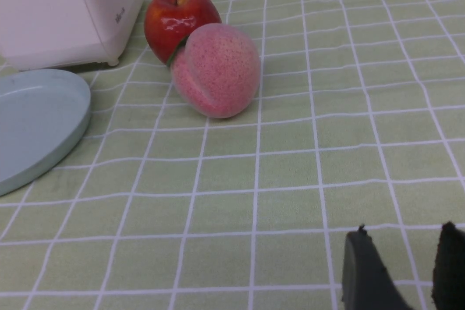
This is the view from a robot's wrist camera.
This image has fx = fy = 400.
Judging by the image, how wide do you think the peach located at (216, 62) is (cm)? 7.1 cm
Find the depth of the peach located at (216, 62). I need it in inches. 12.7 in
